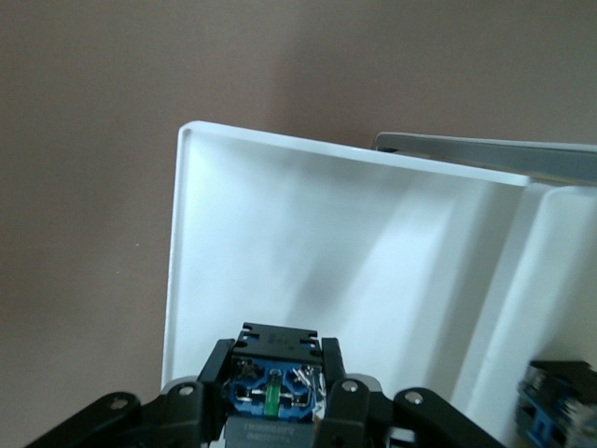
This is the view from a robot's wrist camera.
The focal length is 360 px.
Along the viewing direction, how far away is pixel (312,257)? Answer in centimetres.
I'd estimate 23.9 centimetres.
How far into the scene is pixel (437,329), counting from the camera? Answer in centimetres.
Somewhere near 24.6 centimetres.
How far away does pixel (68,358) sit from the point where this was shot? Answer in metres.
Somewhere near 0.384 metres.
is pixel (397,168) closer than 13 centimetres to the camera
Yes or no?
No
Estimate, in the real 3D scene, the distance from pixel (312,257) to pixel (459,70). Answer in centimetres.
Straight line: 24.6 centimetres.
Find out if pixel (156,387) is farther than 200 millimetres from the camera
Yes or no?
Yes
